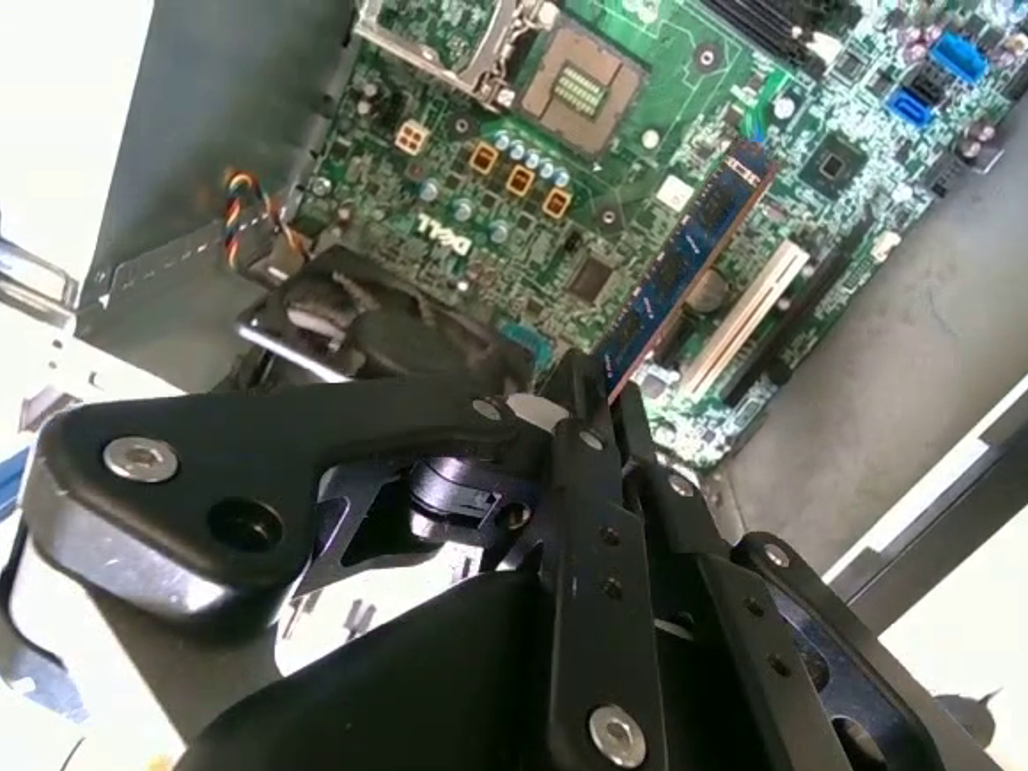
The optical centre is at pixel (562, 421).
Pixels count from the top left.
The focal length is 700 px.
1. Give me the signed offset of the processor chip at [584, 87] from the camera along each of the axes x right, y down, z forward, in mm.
9, -141, 293
